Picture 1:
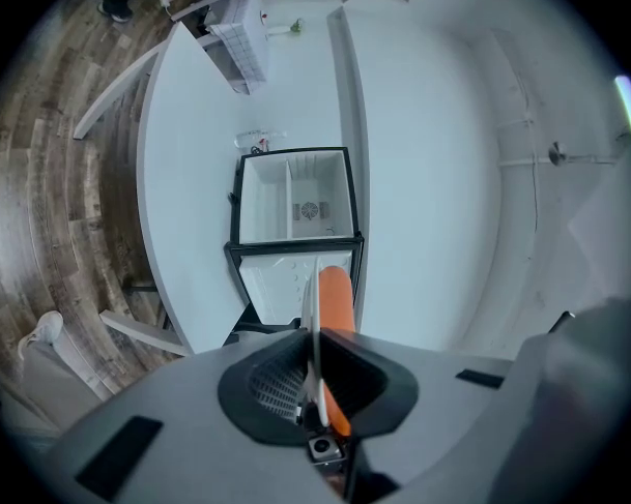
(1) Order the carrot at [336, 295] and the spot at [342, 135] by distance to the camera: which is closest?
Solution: The carrot at [336, 295]
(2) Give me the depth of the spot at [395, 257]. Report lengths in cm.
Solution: 114.5 cm
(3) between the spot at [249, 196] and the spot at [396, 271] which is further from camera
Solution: The spot at [396, 271]
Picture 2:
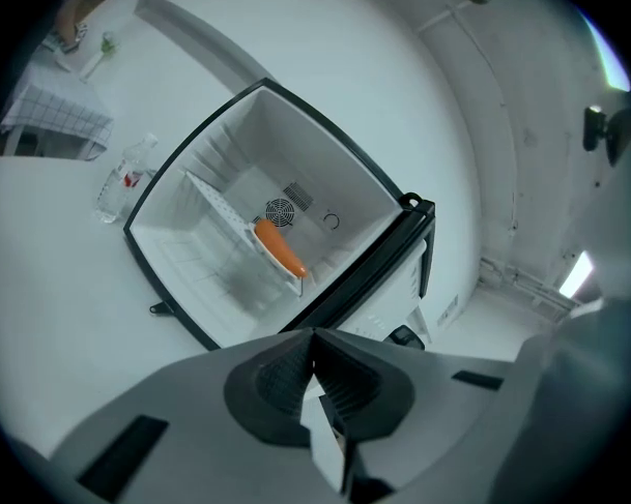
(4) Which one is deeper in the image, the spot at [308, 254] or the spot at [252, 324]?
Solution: The spot at [308, 254]
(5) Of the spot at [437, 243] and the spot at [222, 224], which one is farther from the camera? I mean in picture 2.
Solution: The spot at [437, 243]
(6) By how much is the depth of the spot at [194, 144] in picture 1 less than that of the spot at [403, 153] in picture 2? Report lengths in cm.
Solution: 39.9 cm
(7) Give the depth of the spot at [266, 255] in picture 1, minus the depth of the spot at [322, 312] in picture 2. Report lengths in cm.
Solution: 28.4 cm
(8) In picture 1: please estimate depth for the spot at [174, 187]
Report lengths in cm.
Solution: 27.3 cm
